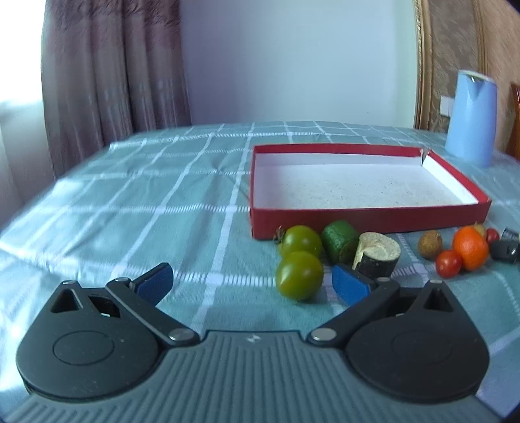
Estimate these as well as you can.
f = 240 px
Is the green tomato seen at (300, 270) narrow enough to fit in the gripper, which opens to 7.6 cm? Answer yes or no. yes
Reply with right or left: which side of the shallow red box seen at (382, 188) is the green tomato seen at (300, 270) on in the image? left
With respect to the camera, is the shallow red box seen at (382, 188) moved farther or closer when it's brought to the green tomato seen at (300, 270)? closer
Judging by the image, which way, down or up, should the green tomato seen at (300, 270) go to reach the shallow red box seen at (382, 188)? up
